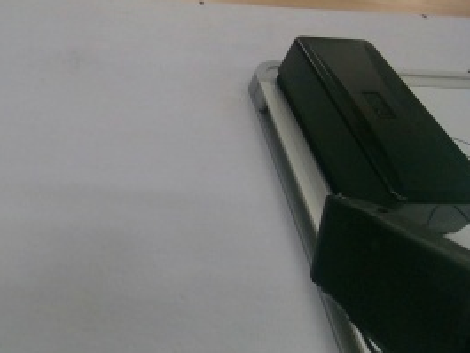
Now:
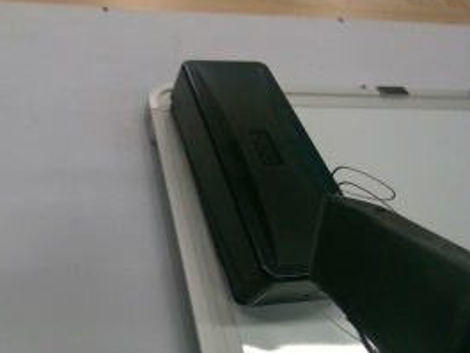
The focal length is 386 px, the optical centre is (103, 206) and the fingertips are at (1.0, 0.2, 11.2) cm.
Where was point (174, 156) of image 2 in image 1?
[285, 118]
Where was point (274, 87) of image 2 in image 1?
[380, 60]
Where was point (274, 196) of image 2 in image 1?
[393, 141]
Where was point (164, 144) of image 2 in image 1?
[275, 109]
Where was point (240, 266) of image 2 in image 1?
[365, 195]
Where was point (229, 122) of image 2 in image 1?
[343, 84]
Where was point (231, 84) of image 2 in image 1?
[341, 55]
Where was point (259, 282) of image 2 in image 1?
[389, 203]
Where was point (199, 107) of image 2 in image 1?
[314, 72]
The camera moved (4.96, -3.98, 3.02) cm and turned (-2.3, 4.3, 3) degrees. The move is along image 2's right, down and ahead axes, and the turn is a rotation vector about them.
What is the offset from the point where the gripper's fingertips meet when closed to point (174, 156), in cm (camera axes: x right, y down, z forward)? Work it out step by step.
Same point in image 1: (285, 118)
Lens distortion: small
With the camera's turn undone = (285, 118) rotated by (2.3, -4.3, -3) degrees = (247, 96)
Shift in x = 247 - 174 = 73 px
Pixels from centre = 247 - 103 = 144 px
Depth = (focal length * move right - pixels from centre * move ahead) / shift = (386 * 4.96 - 144 * 3.02) / 73 = (1914.56 - 434.88) / 73 = 1479.68 / 73 = 20.3 cm
Right of the camera = (x - centre x) * depth / focal length = (174 - 103) * 20.3 / 386 = 3.7 cm
Down from the camera = (y - centre y) * depth / focal length = (156 - 206) * 20.3 / 386 = -2.6 cm
From the fingertips = (right, down, depth) - fingertips = (3.7, -2.6, 20.3) - (1.0, 0.2, 11.2) = (2.7, -2.8, 9.1) cm
Between the fingers? no
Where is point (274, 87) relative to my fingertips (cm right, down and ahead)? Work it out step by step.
Same point in image 1: (380, 60)
Lens distortion: small
With the camera's turn undone = (380, 60) rotated by (2.3, -4.3, -3) degrees = (334, 36)
Shift in x = 334 - 274 = 60 px
Pixels from centre = 334 - 103 = 231 px
Depth = (focal length * move right - pixels from centre * move ahead) / shift = (386 * 4.96 - 231 * 3.02) / 60 = (1914.56 - 697.62) / 60 = 1216.94 / 60 = 20.3 cm
Right of the camera = (x - centre x) * depth / focal length = (274 - 103) * 20.3 / 386 = 9.0 cm
Down from the camera = (y - centre y) * depth / focal length = (87 - 206) * 20.3 / 386 = -6.3 cm
From the fingertips = (right, down, depth) - fingertips = (9.0, -6.3, 20.3) - (1.0, 0.2, 11.2) = (8.0, -6.5, 9.1) cm
Between the fingers? no
